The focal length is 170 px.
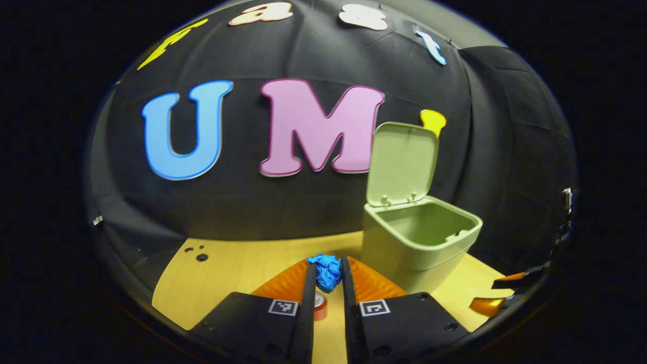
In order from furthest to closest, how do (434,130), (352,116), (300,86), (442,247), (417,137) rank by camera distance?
(434,130) > (352,116) > (300,86) > (417,137) > (442,247)

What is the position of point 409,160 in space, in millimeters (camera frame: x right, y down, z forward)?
(186, -54, 321)

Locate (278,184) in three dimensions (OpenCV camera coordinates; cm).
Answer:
(-13.3, 0.8, 47.3)

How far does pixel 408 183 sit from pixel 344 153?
215mm

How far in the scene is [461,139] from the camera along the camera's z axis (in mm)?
574

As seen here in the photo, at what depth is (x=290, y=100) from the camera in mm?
397

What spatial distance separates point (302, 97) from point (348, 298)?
48.0 cm

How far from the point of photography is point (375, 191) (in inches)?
12.98

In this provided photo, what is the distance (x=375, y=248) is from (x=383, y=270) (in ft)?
0.18

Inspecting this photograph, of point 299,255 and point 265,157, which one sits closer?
point 265,157

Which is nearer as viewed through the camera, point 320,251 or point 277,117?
point 277,117

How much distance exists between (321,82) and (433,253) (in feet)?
1.68

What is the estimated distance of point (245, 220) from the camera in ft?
1.62

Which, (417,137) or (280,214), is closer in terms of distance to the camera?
(417,137)

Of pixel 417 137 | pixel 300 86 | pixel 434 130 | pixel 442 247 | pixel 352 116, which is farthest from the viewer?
pixel 434 130

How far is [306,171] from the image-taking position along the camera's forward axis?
479 mm

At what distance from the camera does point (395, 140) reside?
0.30 m

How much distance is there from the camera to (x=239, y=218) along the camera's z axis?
1.589 feet

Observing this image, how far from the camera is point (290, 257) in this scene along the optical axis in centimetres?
51.9

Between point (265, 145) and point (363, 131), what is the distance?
288 mm

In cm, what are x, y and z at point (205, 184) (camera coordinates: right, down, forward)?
(-35.6, 0.5, 40.9)

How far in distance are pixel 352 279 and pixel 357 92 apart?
0.51 meters

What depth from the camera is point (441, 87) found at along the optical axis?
17.97 inches
